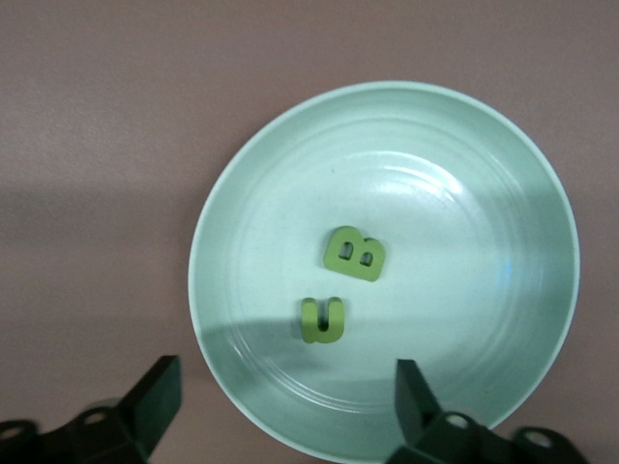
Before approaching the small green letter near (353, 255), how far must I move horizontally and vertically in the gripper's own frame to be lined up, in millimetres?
32 millimetres to the right; 49 millimetres up
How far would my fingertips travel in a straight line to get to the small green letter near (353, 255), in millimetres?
69 millimetres
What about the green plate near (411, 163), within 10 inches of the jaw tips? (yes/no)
yes
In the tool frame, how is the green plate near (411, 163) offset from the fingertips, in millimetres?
62 millimetres to the right; 97 millimetres up; 42 millimetres forward
